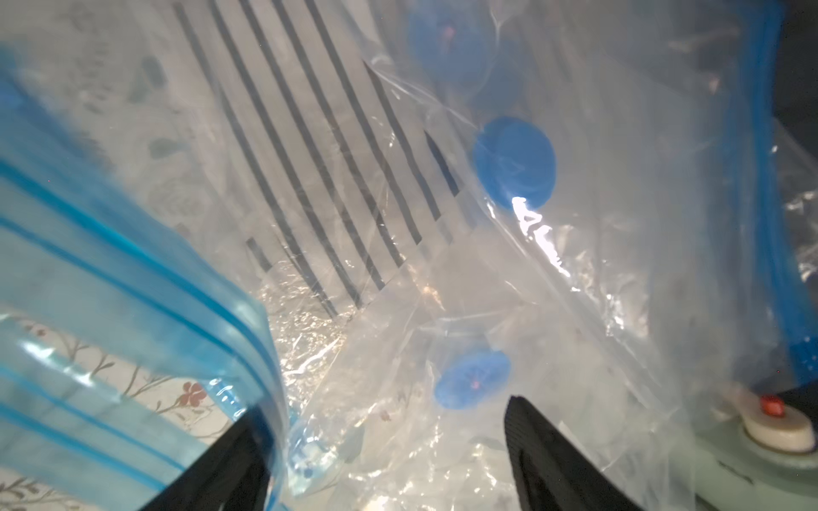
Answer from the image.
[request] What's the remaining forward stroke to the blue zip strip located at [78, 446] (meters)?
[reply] 0.040 m.
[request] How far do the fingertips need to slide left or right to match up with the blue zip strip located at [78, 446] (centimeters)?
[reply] Left by 19.1 cm.
